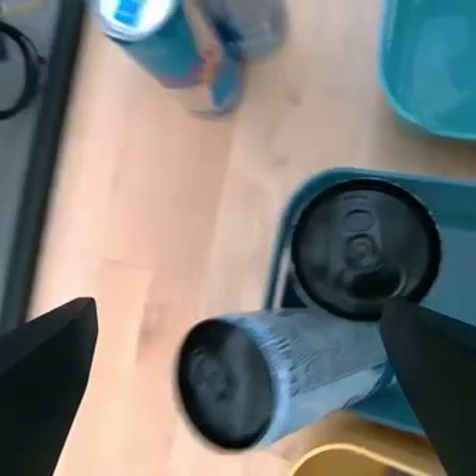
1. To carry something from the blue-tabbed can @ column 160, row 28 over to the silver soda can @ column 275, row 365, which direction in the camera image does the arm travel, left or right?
Right
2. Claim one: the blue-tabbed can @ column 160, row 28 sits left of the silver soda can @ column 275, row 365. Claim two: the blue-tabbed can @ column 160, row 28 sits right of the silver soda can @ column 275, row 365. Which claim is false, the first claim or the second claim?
The second claim
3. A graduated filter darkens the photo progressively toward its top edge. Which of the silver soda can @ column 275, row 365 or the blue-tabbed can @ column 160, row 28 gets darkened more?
The blue-tabbed can
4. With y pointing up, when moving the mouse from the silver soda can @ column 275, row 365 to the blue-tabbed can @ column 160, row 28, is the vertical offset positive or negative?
Positive
